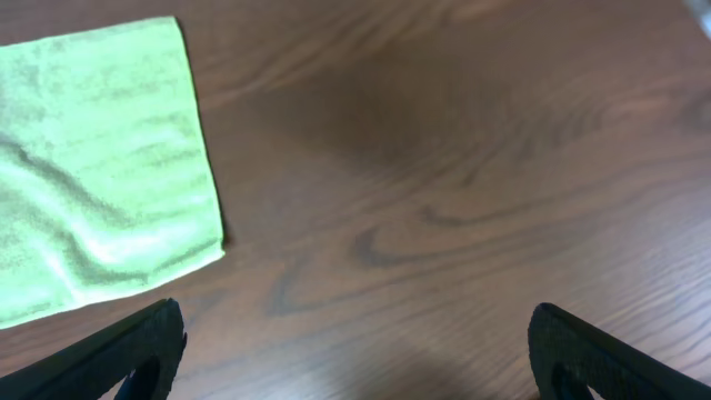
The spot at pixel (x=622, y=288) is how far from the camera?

About 34.6 centimeters.

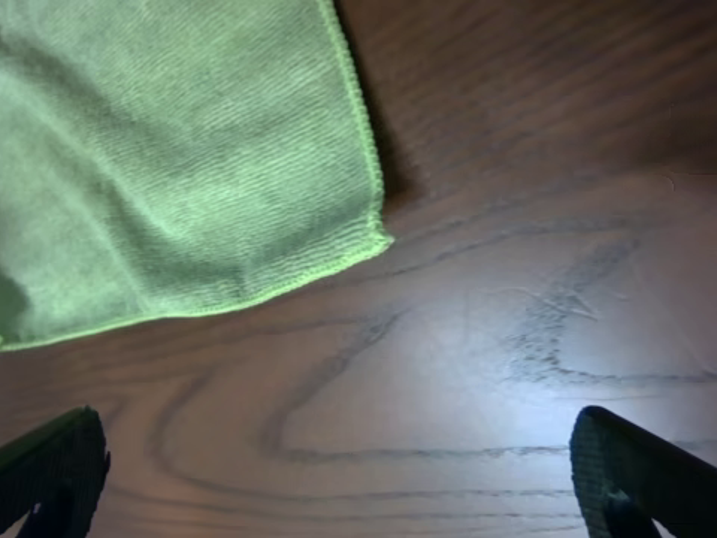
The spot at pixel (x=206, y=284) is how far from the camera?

About 20.8 centimeters.

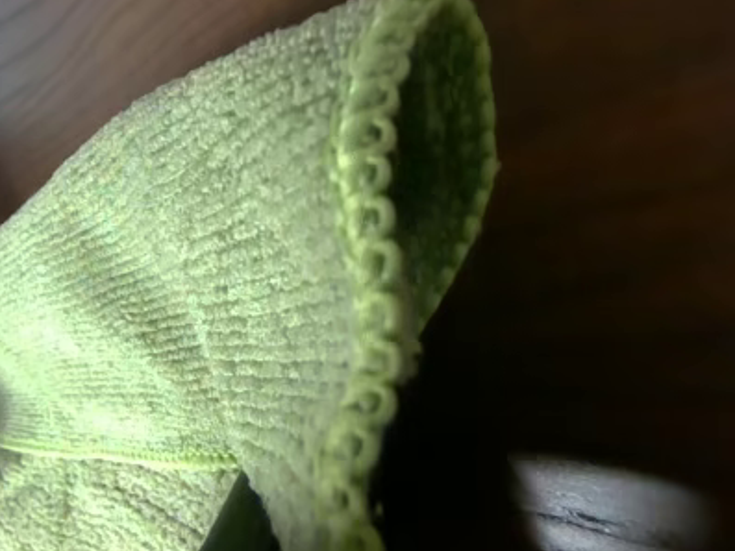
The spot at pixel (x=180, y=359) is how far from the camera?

About 11.7 centimeters.

